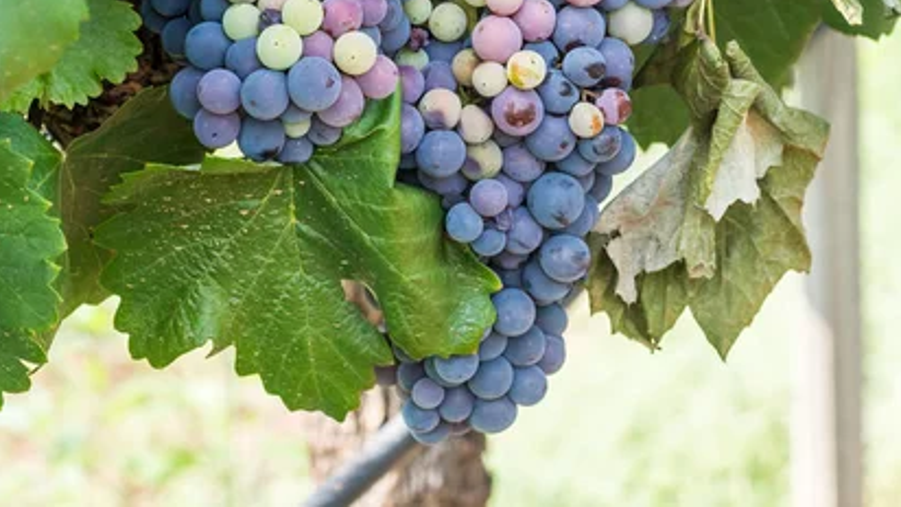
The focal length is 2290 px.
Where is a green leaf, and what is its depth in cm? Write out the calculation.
Pixel: (294, 267)
Endpoints: (97, 237), (495, 280)
Size in the image = √((495 − 97)² + (280 − 237)²) = 400 px
Real size ≈ 11.2 cm
Depth = focal length × real size ÷ size in the image = 2290 × 11.2 ÷ 400 = 64.1 cm
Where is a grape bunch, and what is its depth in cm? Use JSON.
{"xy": [528, 130], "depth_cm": 63.6}
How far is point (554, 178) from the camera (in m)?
0.65
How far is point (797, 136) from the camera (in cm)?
67.6
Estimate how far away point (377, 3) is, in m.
0.62
